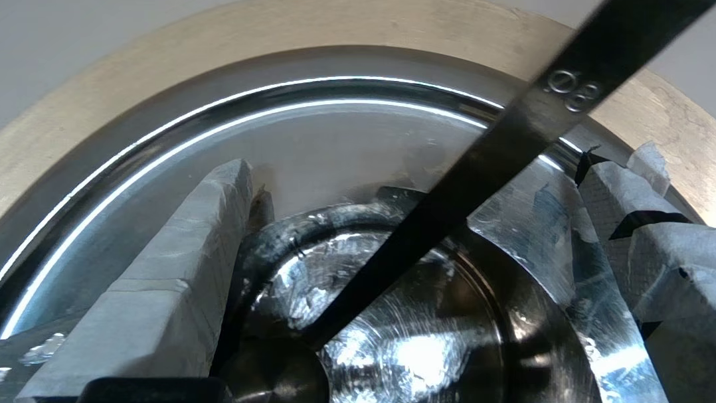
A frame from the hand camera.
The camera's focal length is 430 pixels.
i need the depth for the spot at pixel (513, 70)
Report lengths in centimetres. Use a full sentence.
In camera coordinates, the spot at pixel (513, 70) has a depth of 13.3 cm.

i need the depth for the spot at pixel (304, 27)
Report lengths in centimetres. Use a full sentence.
In camera coordinates, the spot at pixel (304, 27) has a depth of 13.7 cm.

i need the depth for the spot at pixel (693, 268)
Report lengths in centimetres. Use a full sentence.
In camera coordinates, the spot at pixel (693, 268) has a depth of 7.5 cm.

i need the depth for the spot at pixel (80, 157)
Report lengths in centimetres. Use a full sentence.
In camera coordinates, the spot at pixel (80, 157) has a depth of 13.4 cm.

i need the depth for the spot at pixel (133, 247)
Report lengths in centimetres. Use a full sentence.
In camera coordinates, the spot at pixel (133, 247) has a depth of 13.7 cm.

